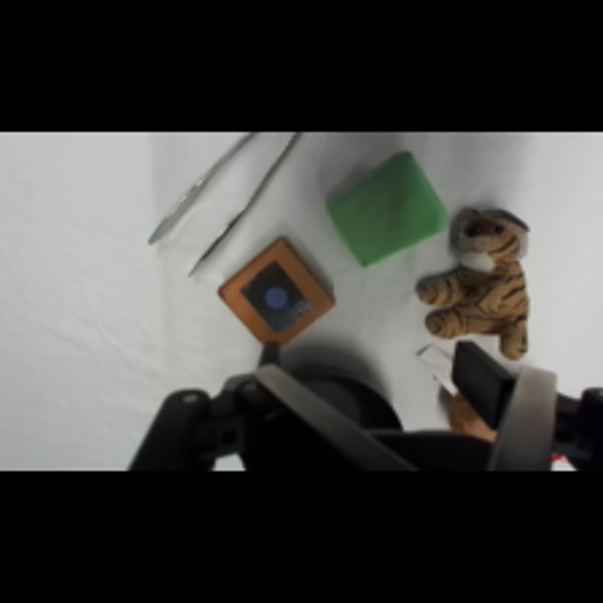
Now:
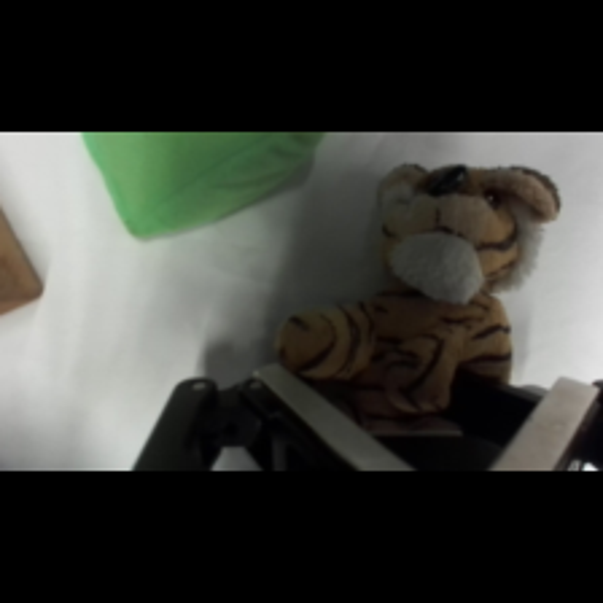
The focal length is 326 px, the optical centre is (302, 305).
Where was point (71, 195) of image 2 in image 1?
[337, 257]
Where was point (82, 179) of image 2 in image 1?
[339, 250]
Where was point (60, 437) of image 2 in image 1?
[350, 341]
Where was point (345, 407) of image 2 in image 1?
[457, 312]
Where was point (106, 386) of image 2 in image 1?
[362, 321]
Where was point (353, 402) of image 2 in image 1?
[460, 309]
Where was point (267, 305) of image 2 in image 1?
[415, 279]
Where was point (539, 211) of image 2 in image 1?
[522, 231]
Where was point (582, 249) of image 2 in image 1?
[566, 216]
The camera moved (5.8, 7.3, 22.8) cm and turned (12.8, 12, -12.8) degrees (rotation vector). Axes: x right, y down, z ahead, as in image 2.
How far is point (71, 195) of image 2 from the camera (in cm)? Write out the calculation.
Same point in image 1: (337, 257)
Lens distortion: small
Without the rotation = (337, 257) rotated by (-12.8, -12, 12.8) degrees = (270, 331)
Parallax in x = 270 - 71 = 199 px
Pixels from centre = 270 - 302 = -32 px
Depth = (focal length · move right - pixels from centre · move ahead) / parallax = (326 · 5.8 - (-32) · 22.8) / 199 = (1890.8 - (-729.6)) / 199 = 2620.4 / 199 = 13.2 cm
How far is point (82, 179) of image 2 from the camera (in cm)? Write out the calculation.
Same point in image 1: (339, 250)
Lens distortion: small
Without the rotation = (339, 250) rotated by (-12.8, -12, 12.8) degrees = (274, 325)
Parallax in x = 274 - 82 = 192 px
Pixels from centre = 274 - 302 = -28 px
Depth = (focal length · move right - pixels from centre · move ahead) / parallax = (326 · 5.8 - (-28) · 22.8) / 192 = (1890.8 - (-638.4)) / 192 = 2529.2 / 192 = 13.2 cm
